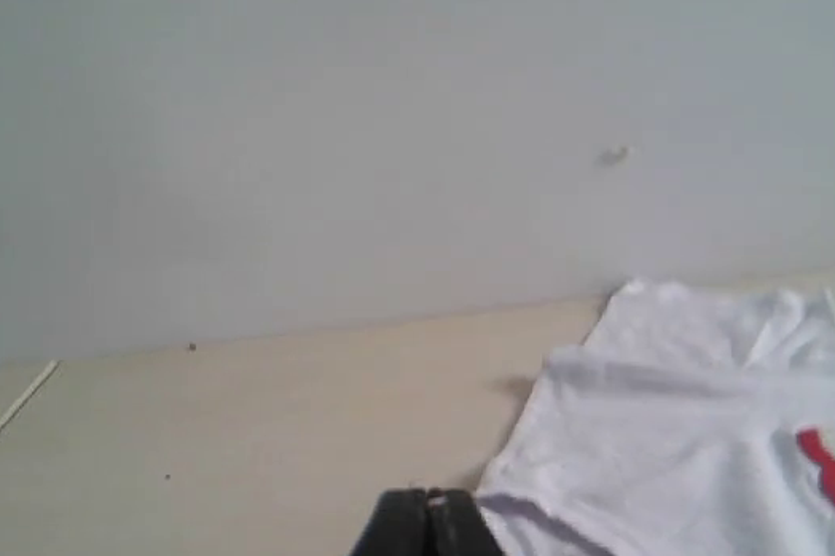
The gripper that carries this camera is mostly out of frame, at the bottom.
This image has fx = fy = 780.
- In 3D, how far are the fingertips from the white T-shirt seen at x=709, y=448? [cm]
- My estimate: 39.7 centimetres.
